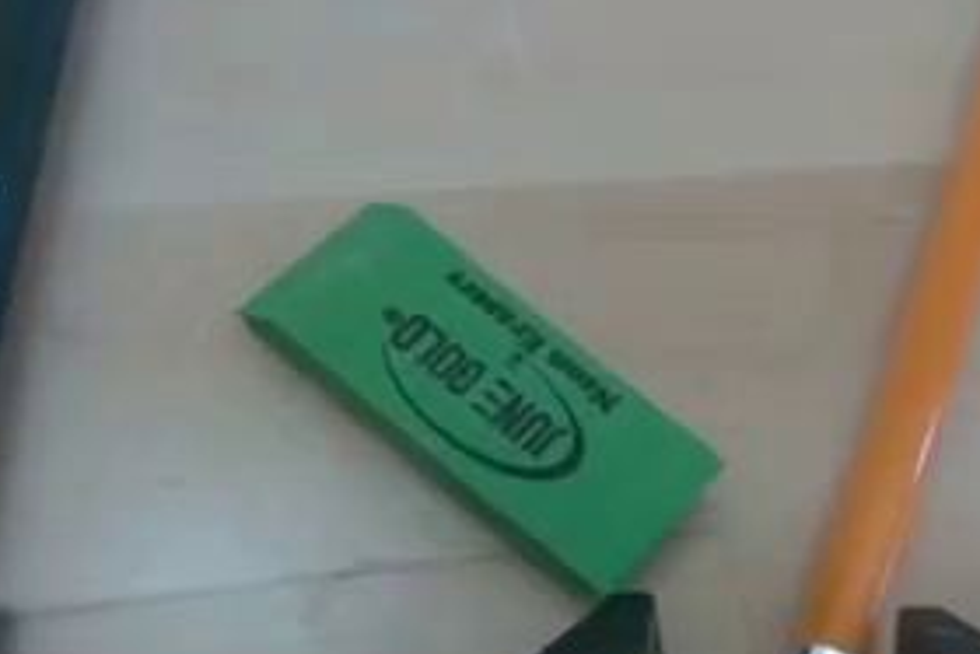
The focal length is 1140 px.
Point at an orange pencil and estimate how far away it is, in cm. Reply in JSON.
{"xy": [946, 337], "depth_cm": 11.5}
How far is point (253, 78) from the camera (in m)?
0.114
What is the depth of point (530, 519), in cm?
9.9
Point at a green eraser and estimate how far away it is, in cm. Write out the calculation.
Position in the image: (477, 442)
Edge pixels: (307, 252), (666, 537)
Apparent size = √((666 − 307)² + (537 − 252)²) = 458 px
Real size ≈ 4.1 cm
Distance from the camera = focal length × real size / apparent size = 1140 × 4.1 / 458 = 10.2 cm
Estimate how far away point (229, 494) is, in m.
0.098
